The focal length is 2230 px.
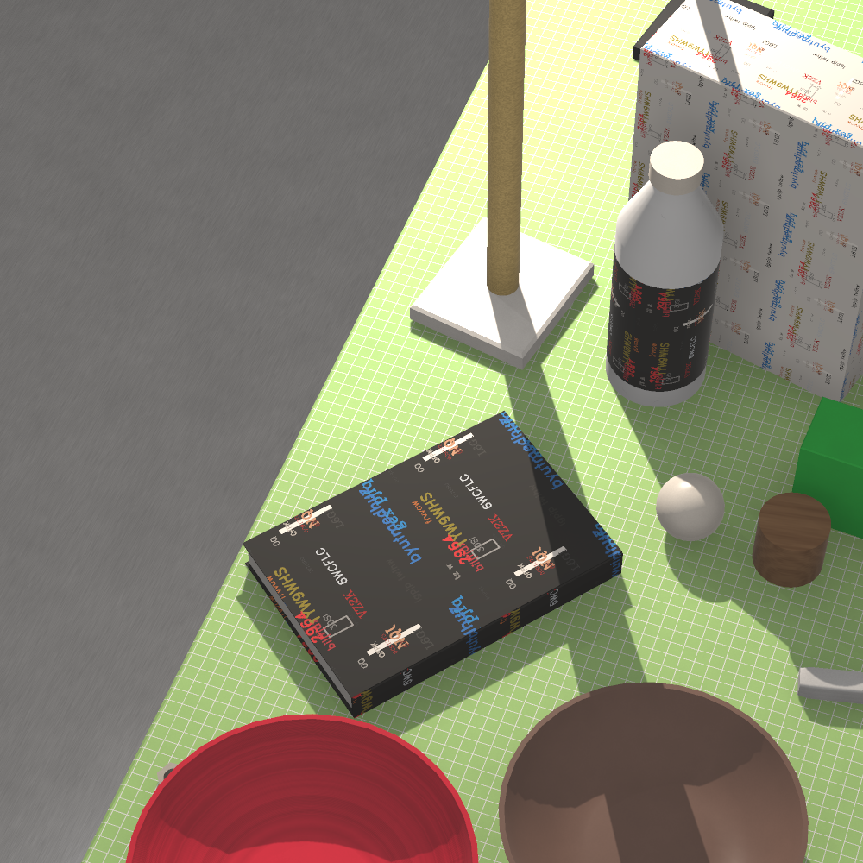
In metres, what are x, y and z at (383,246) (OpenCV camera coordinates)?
(-0.052, -0.202, 2.434)

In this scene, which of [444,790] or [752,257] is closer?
[444,790]

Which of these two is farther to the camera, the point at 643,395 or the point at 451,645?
the point at 643,395

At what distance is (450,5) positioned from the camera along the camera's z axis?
8.777 feet

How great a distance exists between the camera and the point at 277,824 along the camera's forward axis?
3.909 feet

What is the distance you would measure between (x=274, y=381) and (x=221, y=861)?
46.31 inches

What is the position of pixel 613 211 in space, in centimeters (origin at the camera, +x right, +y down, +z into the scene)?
(12.0, -14.5, 147.2)

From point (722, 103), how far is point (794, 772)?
0.372 m

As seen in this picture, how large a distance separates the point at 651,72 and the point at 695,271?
0.379 feet

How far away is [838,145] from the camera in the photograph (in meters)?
1.216

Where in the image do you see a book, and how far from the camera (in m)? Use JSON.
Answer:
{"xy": [431, 562], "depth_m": 1.275}

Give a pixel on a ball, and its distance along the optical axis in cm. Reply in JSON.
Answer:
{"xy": [689, 507], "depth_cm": 127.8}

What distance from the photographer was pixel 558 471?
1340mm

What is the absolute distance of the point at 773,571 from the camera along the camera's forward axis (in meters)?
1.279

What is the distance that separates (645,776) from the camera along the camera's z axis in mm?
1207

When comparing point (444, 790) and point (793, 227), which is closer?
point (444, 790)

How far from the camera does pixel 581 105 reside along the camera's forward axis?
1.534 m

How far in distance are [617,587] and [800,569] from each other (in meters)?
0.105

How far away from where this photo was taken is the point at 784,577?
50.37 inches
